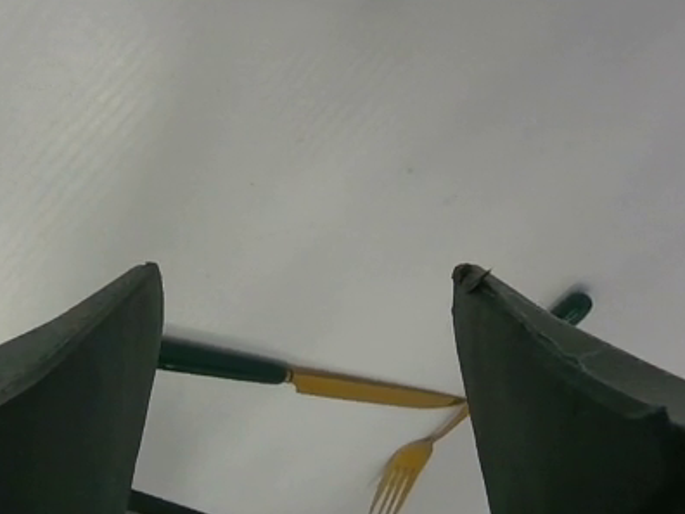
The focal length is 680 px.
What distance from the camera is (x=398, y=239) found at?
0.318 m

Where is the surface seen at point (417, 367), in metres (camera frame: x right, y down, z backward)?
(0.041, 0.060, -0.379)

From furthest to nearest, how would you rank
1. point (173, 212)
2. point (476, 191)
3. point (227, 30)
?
point (476, 191) → point (173, 212) → point (227, 30)

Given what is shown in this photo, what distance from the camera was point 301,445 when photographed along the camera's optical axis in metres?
0.403

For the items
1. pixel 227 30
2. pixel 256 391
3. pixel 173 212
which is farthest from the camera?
pixel 256 391

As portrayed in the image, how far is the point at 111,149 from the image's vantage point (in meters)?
0.262

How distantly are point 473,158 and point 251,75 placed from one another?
106 millimetres

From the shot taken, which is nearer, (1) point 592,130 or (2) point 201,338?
(1) point 592,130

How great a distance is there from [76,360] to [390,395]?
0.996 ft

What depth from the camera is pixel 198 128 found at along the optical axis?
0.864ft

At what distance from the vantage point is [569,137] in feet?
0.984

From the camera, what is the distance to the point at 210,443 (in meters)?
0.387

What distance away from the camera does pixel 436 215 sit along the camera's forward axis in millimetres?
314

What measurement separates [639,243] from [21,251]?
0.971 feet

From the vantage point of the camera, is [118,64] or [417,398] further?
[417,398]

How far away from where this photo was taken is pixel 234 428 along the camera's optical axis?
1.254 ft

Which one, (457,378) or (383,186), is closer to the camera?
(383,186)

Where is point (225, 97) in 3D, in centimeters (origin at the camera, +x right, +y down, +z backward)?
(-4.6, -6.2, -25.7)

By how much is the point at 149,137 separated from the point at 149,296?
14.0cm

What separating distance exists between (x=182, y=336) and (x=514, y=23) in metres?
0.208

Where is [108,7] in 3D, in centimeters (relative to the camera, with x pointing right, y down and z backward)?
(-8.2, -8.7, -22.7)

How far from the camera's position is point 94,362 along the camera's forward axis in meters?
0.104

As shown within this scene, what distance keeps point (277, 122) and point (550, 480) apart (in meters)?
0.201
